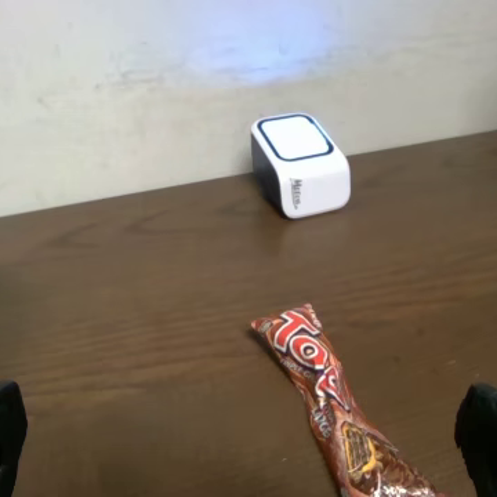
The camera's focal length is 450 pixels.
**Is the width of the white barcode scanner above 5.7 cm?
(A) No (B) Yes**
(B) Yes

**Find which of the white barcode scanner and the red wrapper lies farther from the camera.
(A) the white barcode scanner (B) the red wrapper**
(A) the white barcode scanner

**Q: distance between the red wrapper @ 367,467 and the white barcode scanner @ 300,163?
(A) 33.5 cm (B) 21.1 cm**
(A) 33.5 cm

